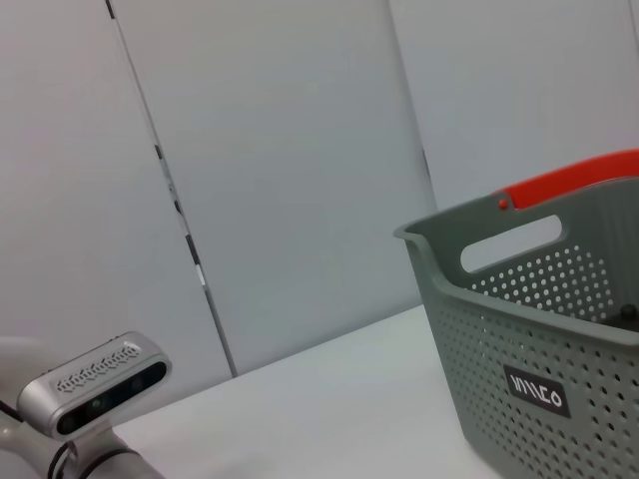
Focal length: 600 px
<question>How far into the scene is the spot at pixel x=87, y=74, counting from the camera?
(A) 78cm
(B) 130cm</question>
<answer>A</answer>
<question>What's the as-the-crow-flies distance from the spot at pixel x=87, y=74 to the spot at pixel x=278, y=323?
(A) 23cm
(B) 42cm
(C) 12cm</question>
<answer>B</answer>
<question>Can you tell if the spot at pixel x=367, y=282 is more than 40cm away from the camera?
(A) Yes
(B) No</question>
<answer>A</answer>
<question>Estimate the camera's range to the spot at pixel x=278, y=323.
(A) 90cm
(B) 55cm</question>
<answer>A</answer>
